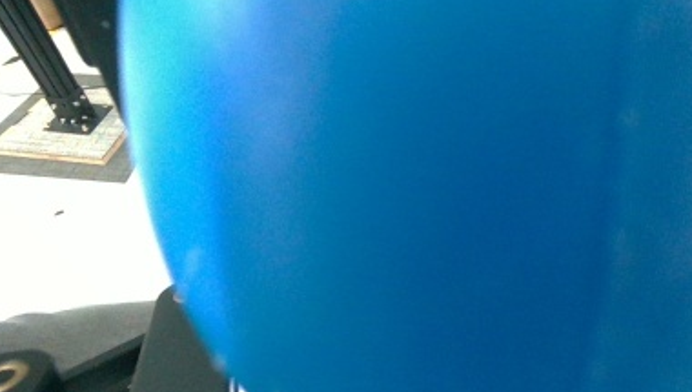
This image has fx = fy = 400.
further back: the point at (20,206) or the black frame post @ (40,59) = The black frame post @ (40,59).
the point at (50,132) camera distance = 1.5 meters.
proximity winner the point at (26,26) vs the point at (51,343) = The point at (51,343).
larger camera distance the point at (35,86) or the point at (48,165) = The point at (35,86).
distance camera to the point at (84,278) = 1.1 meters.
